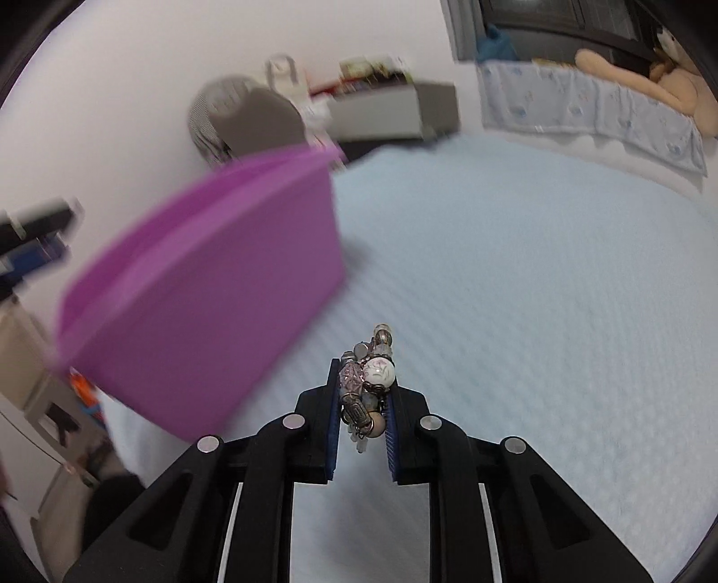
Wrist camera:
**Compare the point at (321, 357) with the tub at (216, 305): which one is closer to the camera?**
The tub at (216, 305).

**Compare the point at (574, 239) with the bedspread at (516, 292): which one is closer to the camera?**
The bedspread at (516, 292).

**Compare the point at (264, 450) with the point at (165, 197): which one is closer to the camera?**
The point at (264, 450).

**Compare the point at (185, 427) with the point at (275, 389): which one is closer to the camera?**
The point at (185, 427).

